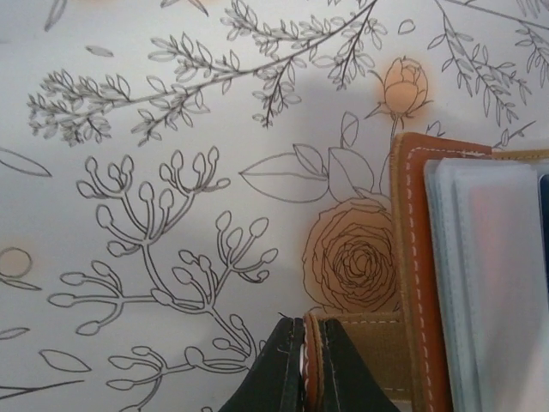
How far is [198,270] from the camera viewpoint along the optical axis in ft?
0.325

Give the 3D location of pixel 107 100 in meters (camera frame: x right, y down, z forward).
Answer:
(-0.041, -0.026, 0.095)

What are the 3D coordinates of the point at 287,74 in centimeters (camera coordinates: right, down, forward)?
(0.4, -3.8, 10.6)

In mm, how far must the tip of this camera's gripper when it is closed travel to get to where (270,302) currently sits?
15

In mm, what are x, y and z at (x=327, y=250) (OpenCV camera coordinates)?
(16, 13, 108)

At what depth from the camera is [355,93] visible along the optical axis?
0.365 feet

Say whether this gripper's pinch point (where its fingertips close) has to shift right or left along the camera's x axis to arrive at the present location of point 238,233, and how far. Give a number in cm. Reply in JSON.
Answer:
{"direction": "left", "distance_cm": 1.9}

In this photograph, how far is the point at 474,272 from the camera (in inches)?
2.99

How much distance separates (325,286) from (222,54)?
7.1 cm

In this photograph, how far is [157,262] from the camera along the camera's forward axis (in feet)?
0.317

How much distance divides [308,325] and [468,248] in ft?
0.137

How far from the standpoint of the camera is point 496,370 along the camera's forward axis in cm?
7.7

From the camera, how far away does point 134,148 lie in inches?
3.78

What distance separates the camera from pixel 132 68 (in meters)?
0.096

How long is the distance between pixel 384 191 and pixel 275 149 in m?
0.037

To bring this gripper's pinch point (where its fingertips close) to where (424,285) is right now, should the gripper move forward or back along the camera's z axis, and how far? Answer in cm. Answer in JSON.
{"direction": "back", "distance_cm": 2.2}

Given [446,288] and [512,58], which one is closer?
[446,288]

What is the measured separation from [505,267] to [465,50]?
80 mm

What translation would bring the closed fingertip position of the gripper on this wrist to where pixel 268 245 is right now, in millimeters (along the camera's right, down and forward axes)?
(-11, -23, 9)

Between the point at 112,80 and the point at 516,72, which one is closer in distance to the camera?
the point at 112,80

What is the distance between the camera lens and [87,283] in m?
0.093

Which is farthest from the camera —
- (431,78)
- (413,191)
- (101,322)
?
(431,78)

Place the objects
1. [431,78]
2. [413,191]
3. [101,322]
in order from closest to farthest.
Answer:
[413,191] → [101,322] → [431,78]

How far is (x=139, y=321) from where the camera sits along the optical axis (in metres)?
0.095

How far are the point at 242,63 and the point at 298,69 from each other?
0.016m

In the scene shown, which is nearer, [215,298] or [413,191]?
[413,191]

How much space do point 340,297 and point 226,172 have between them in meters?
0.049
